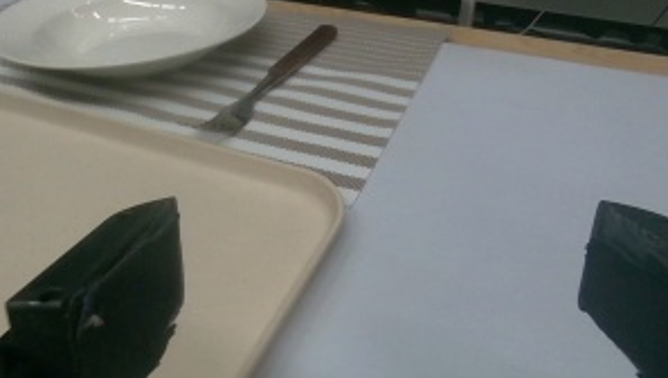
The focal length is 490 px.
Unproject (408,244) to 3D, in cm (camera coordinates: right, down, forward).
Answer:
(3.6, 2.7, 23.8)

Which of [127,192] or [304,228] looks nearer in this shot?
[304,228]

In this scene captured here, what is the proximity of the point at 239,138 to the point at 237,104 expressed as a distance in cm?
3.8

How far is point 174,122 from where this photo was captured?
1.068 ft

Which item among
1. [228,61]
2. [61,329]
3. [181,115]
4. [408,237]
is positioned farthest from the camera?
[228,61]

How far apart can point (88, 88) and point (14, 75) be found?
0.07 metres

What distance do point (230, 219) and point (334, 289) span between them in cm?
6.8

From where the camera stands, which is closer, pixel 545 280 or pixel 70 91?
pixel 545 280

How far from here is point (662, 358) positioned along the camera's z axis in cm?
7.4

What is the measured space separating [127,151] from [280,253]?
13.0cm

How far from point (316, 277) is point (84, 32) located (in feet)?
1.11

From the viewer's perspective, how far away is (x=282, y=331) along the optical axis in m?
0.20

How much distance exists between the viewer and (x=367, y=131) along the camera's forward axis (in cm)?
31.6

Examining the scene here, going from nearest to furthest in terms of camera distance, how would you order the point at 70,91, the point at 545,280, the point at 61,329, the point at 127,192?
the point at 61,329 < the point at 545,280 < the point at 127,192 < the point at 70,91

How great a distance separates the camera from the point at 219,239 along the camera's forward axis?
0.775 ft

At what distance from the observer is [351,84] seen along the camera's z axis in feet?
1.20

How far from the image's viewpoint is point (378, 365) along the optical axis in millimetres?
187

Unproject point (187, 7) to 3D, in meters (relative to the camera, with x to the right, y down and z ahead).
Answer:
(-0.134, -0.166, 0.449)

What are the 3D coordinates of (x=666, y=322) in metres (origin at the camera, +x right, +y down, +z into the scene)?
(0.050, 0.020, 0.073)

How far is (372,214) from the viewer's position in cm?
25.4

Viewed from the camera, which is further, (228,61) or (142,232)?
(228,61)

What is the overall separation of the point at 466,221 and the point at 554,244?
0.140 feet

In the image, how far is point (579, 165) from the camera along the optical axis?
0.945 ft
